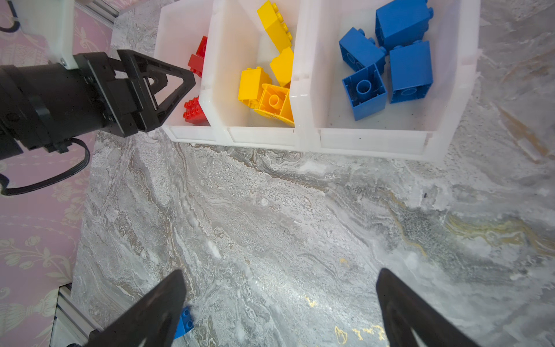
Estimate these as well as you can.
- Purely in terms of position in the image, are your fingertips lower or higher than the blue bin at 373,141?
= lower
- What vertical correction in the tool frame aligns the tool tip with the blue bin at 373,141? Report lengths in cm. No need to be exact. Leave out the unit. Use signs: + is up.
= 3
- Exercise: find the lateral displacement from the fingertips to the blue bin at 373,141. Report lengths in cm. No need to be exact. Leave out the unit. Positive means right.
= 9
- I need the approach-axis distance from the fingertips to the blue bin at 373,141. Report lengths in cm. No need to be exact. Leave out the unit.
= 11
